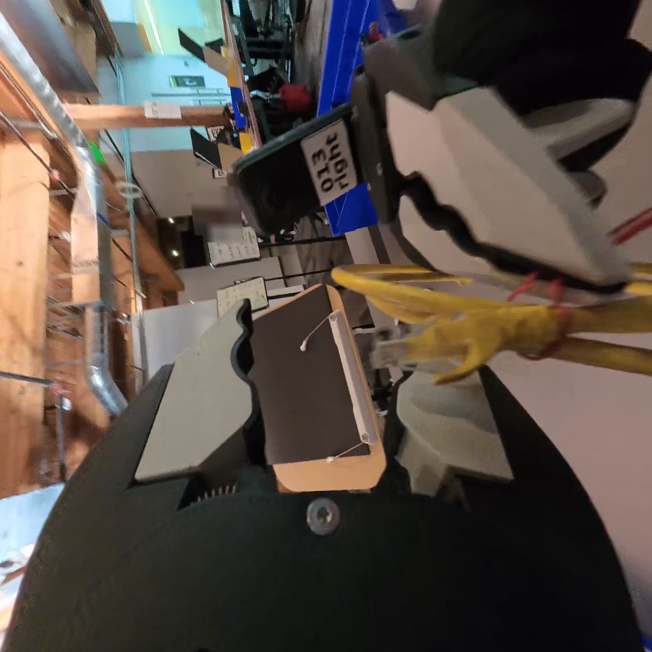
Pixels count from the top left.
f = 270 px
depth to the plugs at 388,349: 73 millimetres
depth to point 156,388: 80 millimetres
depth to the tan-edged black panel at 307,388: 488 millimetres
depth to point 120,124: 3586 millimetres
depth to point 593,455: 272 millimetres
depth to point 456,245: 91 millimetres
